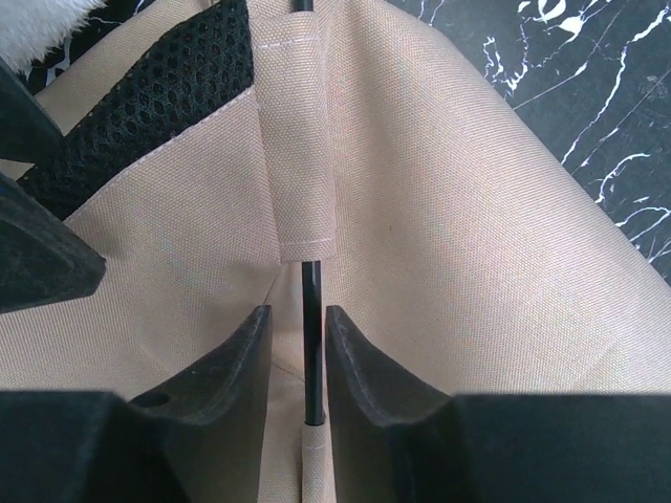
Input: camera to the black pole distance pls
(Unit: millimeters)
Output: ~143 millimeters.
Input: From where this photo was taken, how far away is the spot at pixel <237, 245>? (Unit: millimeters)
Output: ~140 millimeters.
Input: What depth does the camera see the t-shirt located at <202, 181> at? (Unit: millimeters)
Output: I can't see the t-shirt here.
